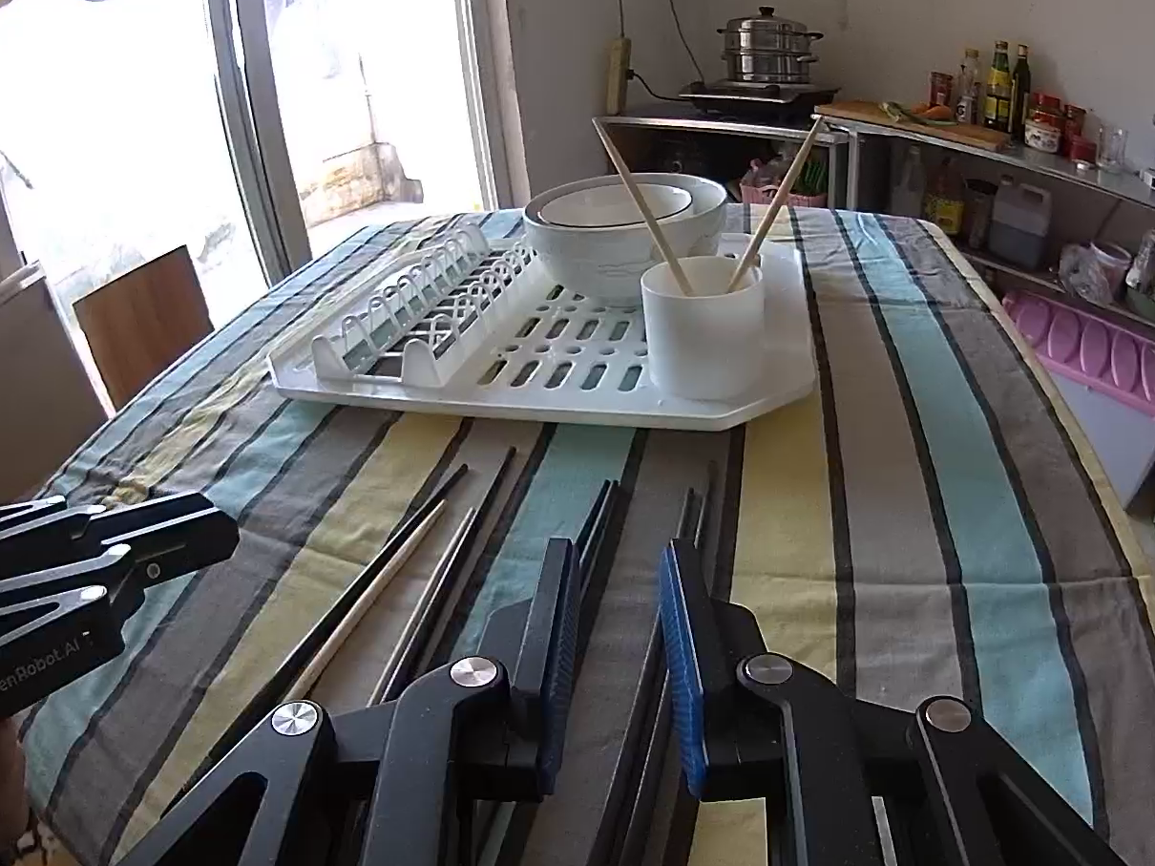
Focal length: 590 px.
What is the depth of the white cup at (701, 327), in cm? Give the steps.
Real span ≈ 6.4 cm
Endpoints: (645, 327), (764, 327)
Span in pixels = 764 − 645 = 119 px
Distance = focal length × real span / span in pixels = 590 × 6.4 / 119 = 31.7 cm
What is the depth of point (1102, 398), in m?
0.932
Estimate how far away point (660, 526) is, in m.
0.264
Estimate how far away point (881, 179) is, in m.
1.347
